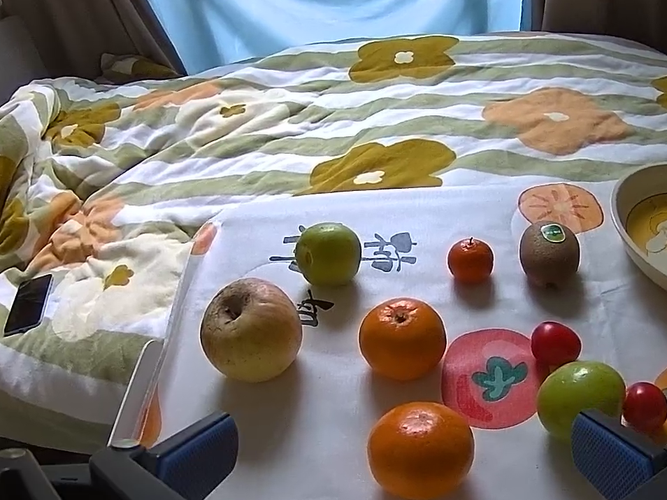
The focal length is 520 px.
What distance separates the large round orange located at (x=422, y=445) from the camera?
273 millimetres.
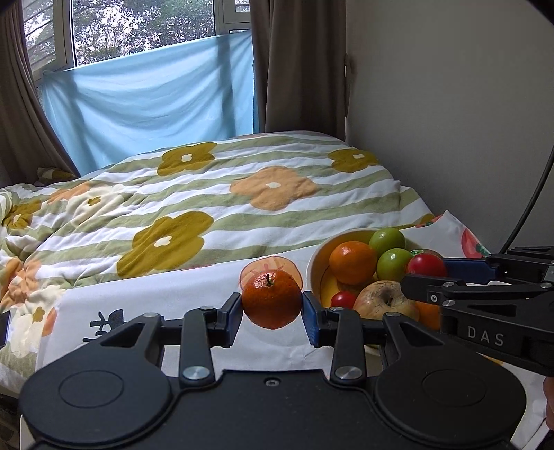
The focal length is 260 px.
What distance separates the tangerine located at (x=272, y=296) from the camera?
136 millimetres.
